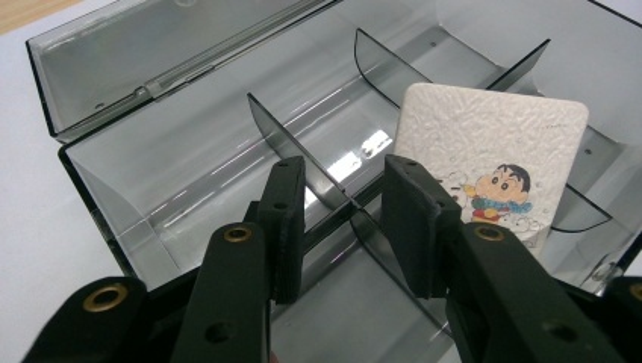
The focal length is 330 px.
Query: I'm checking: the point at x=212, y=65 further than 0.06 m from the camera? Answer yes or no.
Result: yes
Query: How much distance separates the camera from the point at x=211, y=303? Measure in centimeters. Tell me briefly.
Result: The estimated depth of the point at x=211, y=303 from the camera is 4.8 cm.
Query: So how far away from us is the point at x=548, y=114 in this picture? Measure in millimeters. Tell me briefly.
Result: The range from the camera to the point at x=548, y=114 is 100 mm.
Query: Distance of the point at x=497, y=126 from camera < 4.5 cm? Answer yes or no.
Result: no
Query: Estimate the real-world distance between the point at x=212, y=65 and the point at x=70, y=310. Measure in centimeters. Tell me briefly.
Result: Straight-line distance, the point at x=212, y=65 to the point at x=70, y=310: 8.7 cm.
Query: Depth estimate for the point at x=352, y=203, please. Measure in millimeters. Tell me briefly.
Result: The point at x=352, y=203 has a depth from the camera of 108 mm.
